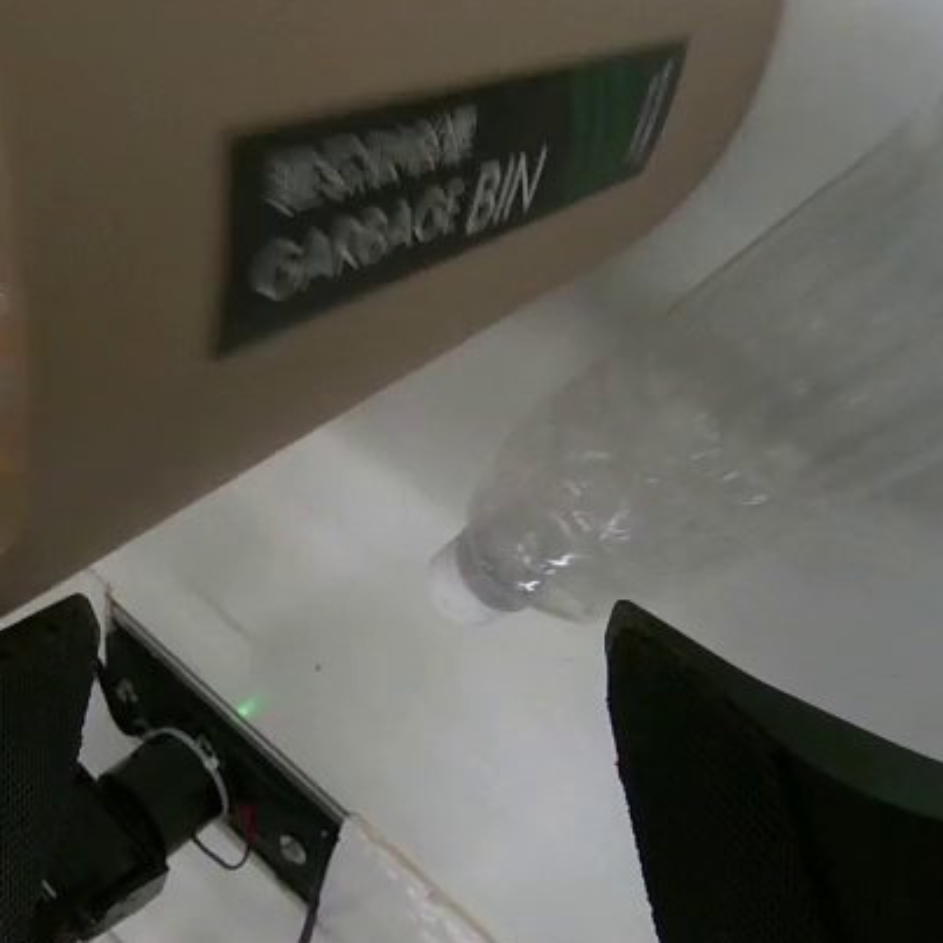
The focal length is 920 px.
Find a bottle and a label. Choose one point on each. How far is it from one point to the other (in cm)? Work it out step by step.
Bottle: pixel (930, 313), depth ≈ 21.7 cm
Label: pixel (353, 201), depth ≈ 11.3 cm
Difference in the image plane ≈ 13.4 cm
Depth difference = 21.7 - 11.3 = 10.4 cm
Distance = √(difference in the image plane² + depth difference²) = √(13.4² + 10.4²) = 17.0 cm
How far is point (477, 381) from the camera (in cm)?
31.5
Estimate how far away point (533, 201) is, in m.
0.151
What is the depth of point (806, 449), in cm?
25.0
